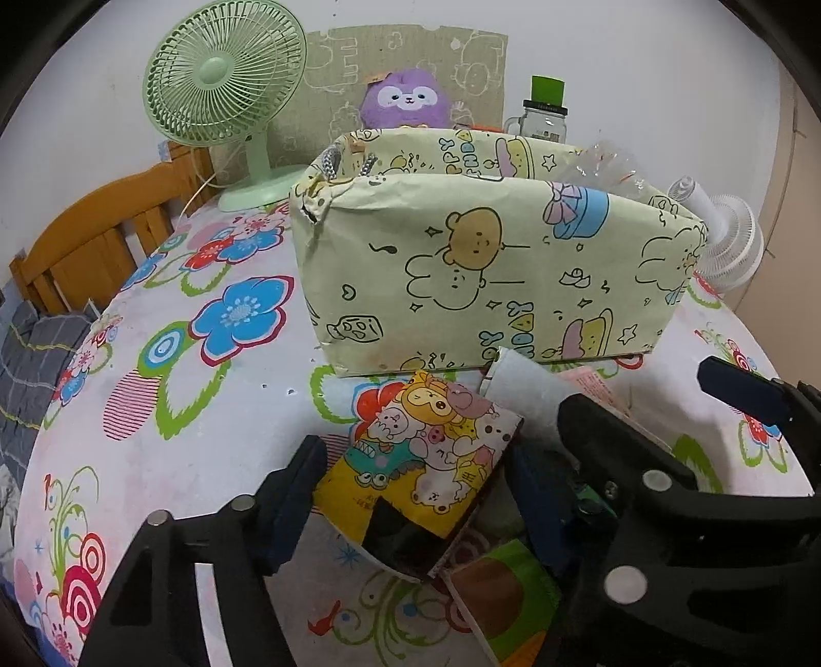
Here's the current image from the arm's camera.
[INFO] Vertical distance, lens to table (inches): 4.9
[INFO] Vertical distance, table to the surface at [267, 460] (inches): 0.0
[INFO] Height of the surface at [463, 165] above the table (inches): 2.8
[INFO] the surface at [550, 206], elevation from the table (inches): 3.6
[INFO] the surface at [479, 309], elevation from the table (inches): 1.8
